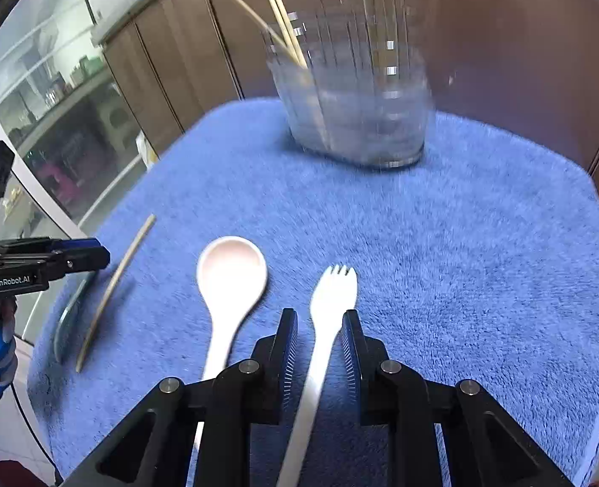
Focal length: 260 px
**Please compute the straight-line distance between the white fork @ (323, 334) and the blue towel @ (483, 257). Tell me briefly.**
I'd say 4.7 in.

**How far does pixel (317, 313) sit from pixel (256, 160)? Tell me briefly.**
Looks like 7.2 in.

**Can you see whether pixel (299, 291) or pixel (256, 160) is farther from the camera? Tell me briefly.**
Pixel (256, 160) is the farther one.

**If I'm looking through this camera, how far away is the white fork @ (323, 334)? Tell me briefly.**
It's roughly 5.6 in from the lens.

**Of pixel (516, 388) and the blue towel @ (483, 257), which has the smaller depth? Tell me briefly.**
Pixel (516, 388) is nearer the lens.

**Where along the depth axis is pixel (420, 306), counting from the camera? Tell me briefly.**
I'd estimate 5.5 in.

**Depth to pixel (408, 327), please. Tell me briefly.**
5.4 in.

